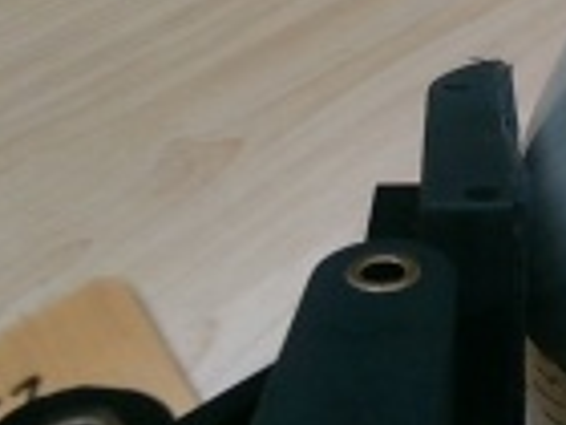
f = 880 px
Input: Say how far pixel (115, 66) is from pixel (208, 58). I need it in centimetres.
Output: Around 4.0 cm.
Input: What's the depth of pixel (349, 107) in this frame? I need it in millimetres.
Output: Around 364 mm.
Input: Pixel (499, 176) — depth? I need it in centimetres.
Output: Around 8.7 cm.
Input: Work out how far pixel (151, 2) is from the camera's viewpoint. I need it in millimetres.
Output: Around 418 mm.
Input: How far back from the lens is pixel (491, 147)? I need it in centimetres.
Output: Around 9.2 cm.
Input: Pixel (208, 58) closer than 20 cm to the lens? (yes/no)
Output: No.
